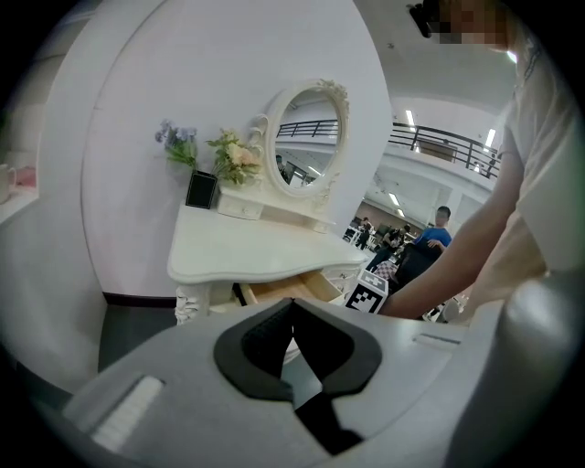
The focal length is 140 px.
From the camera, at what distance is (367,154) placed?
3.234 ft

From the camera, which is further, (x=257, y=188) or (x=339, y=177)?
(x=339, y=177)

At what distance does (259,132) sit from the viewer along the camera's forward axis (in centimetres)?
49.7

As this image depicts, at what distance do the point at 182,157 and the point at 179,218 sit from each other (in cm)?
21.5

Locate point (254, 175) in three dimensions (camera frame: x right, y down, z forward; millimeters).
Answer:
(-160, -245, 579)

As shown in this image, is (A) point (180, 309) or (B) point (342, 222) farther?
(B) point (342, 222)

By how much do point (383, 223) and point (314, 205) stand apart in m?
4.776

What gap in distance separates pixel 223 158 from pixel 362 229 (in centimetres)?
505.1

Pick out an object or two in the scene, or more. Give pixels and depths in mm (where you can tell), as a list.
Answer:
- oval mirror [311,137]
- white dressing table [246,244]: 384 mm
- black pot [201,190]: 426 mm

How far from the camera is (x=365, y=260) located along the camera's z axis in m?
0.783

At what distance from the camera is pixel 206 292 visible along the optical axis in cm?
26.5

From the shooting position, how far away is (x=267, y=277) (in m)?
0.307

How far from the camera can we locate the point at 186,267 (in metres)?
0.216

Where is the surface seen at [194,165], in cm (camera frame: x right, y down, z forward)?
(-34.5, -23.3, 40.7)

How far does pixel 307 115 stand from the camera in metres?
0.601

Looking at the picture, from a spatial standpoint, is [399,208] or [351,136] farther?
[399,208]

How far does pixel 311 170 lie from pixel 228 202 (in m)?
0.541

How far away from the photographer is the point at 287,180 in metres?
0.728
